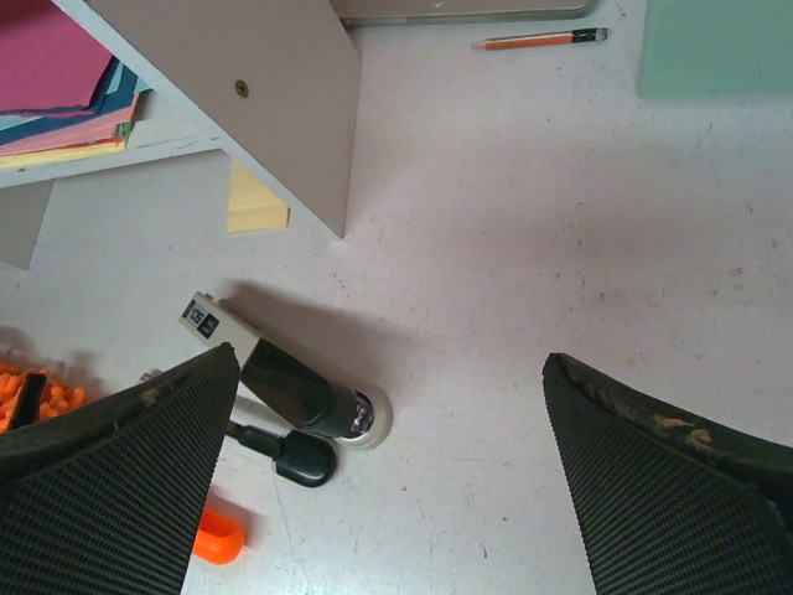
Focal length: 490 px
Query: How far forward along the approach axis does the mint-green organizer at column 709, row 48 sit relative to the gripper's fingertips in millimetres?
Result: 166
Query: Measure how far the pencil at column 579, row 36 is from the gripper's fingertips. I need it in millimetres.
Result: 265
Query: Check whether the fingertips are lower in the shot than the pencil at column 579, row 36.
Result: yes
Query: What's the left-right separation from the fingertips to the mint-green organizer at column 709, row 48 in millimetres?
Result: 153 right
